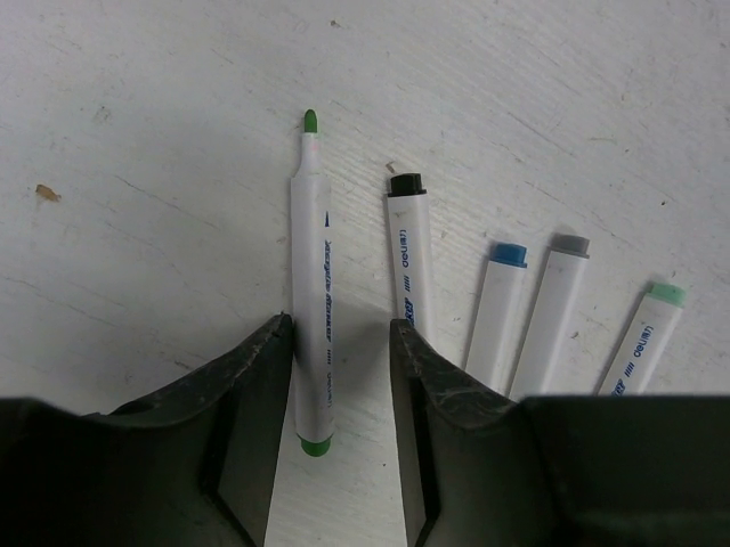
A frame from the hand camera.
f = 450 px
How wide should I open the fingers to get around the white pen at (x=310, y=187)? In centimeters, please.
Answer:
1.2 centimeters
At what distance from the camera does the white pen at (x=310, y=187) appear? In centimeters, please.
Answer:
13.7 centimeters
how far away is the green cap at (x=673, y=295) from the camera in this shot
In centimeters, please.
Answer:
16.3 centimeters
